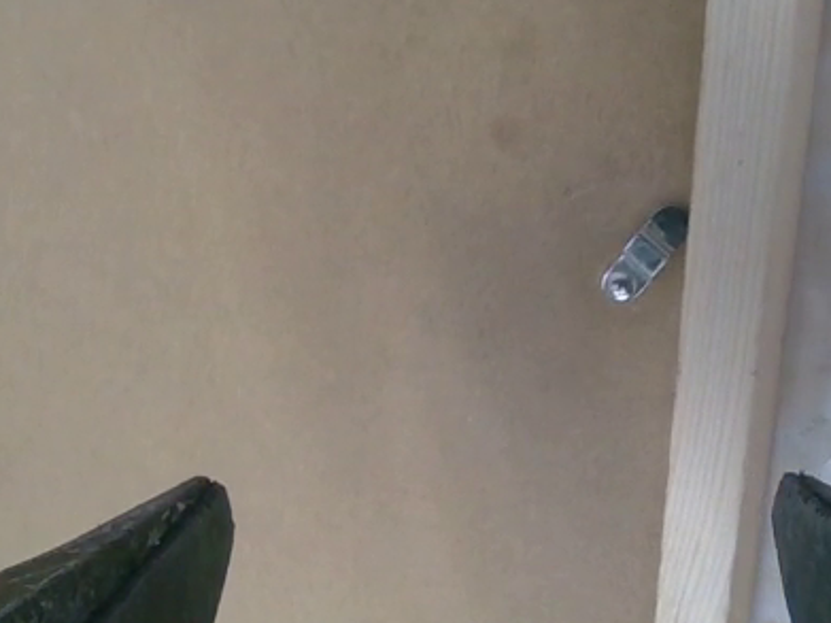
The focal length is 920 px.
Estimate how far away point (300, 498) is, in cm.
24.6
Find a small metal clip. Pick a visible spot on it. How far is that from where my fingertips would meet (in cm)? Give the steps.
Where the fingertips would meet: pixel (501, 494), depth ≈ 14.9 cm
Small metal clip: pixel (653, 245), depth ≈ 17.7 cm
Forward = object depth - fingertip depth = 17.7 - 14.9 = 2.8 cm
Right of the fingertips ≈ 2.9 cm
Down from the fingertips ≈ -4.4 cm
Distance = √(forward² + right² + down²) = √(2.8² + 2.9² + (-4.4)²) = 6.0 cm
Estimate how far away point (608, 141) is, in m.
0.177
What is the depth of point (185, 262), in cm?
24.2
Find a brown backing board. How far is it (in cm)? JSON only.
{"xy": [251, 100], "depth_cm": 21.6}
